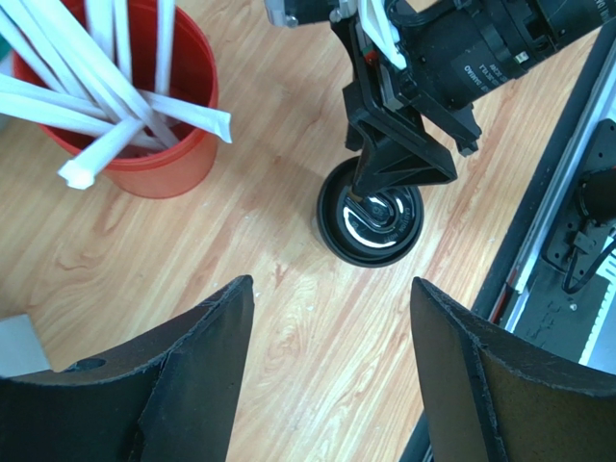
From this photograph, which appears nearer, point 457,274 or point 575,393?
point 575,393

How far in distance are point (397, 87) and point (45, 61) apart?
0.656 feet

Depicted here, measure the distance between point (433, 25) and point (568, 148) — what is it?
375mm

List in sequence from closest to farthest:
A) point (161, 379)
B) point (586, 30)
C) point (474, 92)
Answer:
point (161, 379) → point (586, 30) → point (474, 92)

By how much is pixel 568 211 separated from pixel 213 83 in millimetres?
429

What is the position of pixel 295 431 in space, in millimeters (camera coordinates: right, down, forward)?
(-11, 195, 401)

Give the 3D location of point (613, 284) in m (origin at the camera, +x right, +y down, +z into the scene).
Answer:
(0.376, 0.066, 0.484)

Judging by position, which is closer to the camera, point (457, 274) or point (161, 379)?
point (161, 379)

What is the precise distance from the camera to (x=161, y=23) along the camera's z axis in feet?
0.837

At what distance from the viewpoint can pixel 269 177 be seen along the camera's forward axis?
409mm

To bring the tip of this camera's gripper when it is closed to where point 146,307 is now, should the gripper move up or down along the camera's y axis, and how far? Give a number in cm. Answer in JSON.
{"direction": "down", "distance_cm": 4.9}

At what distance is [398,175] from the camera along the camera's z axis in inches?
11.44

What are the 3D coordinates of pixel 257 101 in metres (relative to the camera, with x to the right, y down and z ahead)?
(-0.049, -0.126, 0.411)

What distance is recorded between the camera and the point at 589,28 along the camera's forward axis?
0.183m

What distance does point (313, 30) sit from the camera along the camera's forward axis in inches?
16.82

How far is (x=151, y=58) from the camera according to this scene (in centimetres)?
29.0

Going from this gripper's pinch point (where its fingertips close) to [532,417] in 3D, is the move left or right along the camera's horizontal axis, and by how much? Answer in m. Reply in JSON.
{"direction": "right", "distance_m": 0.023}

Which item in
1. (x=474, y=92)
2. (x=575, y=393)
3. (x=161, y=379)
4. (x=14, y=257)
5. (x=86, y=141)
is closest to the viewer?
(x=575, y=393)

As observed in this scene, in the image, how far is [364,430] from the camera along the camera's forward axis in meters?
0.415

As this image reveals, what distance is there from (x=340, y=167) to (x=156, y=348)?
25.2cm

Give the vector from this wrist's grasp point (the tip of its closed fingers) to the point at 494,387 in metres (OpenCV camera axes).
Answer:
(0.024, 0.007, -0.080)

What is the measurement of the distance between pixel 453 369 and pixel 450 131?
180 millimetres

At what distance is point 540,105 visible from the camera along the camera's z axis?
0.482 meters

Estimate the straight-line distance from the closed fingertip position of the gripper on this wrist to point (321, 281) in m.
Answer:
0.267

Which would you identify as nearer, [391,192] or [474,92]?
[474,92]

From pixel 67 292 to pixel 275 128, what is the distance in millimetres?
237

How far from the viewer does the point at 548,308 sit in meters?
0.464
